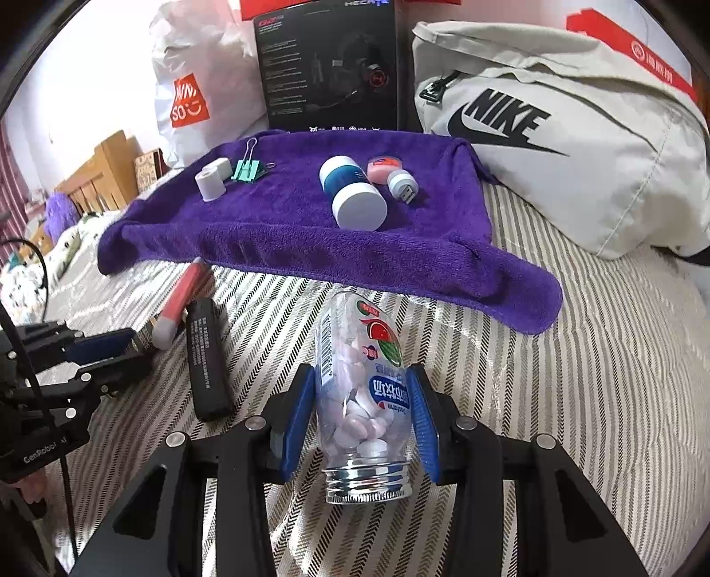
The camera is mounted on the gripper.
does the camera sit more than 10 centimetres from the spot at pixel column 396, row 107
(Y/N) Y.
